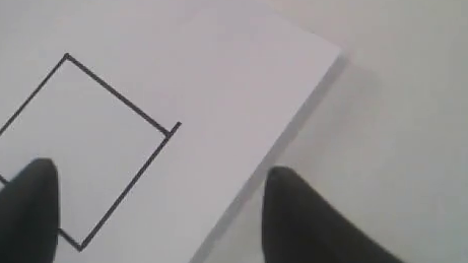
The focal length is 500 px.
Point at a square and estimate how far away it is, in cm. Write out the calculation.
Position in the image: (79, 146)
Edge pixels: (24, 102), (131, 188)
Size in pixels = sqrt((131 - 24)**2 + (188 - 102)**2) = 137 px
True size ~ 8.6 cm
Depth = focal length * true size / size in pixels = 500 * 8.6 / 137 = 31.4 cm
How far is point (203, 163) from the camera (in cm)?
29.0
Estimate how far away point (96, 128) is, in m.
0.300
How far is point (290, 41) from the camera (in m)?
0.316
